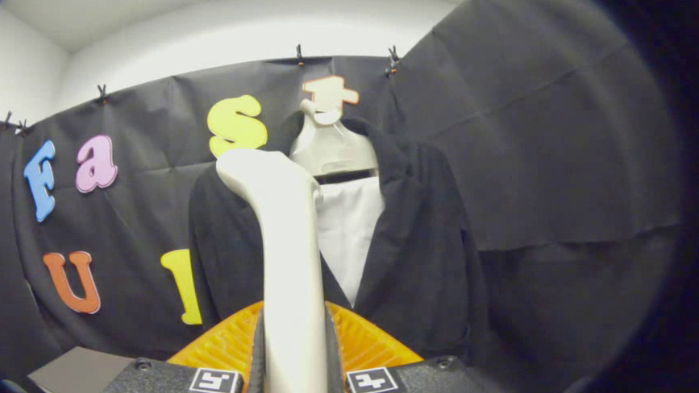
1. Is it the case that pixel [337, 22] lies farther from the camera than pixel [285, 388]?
Yes
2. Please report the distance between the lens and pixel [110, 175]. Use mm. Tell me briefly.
Looks like 552 millimeters.
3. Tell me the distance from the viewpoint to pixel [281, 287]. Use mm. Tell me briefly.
Approximately 113 millimeters.
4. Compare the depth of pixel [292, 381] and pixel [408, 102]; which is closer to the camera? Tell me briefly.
Pixel [292, 381].
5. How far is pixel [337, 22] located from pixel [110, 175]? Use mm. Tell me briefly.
Around 1097 millimeters.
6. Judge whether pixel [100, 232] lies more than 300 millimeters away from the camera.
Yes
